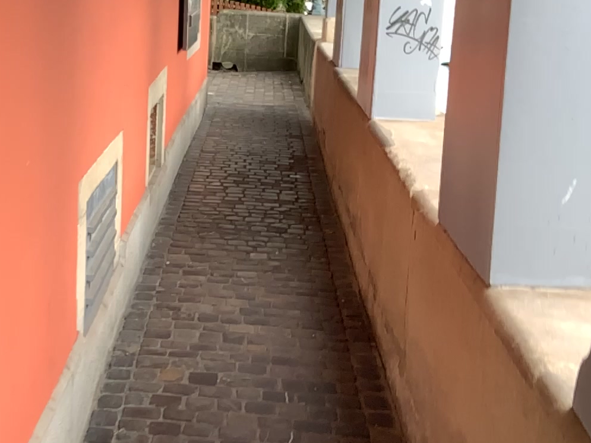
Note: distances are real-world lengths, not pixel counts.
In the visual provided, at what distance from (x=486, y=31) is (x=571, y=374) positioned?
850mm

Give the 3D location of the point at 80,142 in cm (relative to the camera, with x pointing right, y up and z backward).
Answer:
(-61, 22, -266)

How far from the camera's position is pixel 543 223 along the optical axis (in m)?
2.13

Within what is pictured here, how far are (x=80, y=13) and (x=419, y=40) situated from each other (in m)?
2.03

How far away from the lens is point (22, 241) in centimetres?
196

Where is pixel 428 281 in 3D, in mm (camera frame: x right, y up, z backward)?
(372, -167, -2756)

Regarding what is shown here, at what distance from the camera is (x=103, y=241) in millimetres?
3198

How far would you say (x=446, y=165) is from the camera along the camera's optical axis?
250cm

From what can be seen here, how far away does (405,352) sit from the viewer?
3032mm

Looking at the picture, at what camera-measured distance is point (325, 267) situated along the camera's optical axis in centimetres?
449

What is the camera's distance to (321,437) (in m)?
2.93

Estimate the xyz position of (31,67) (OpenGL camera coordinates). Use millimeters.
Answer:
(-557, 326, -1962)

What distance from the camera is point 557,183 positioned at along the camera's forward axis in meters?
2.12

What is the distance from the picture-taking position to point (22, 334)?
2.00 m
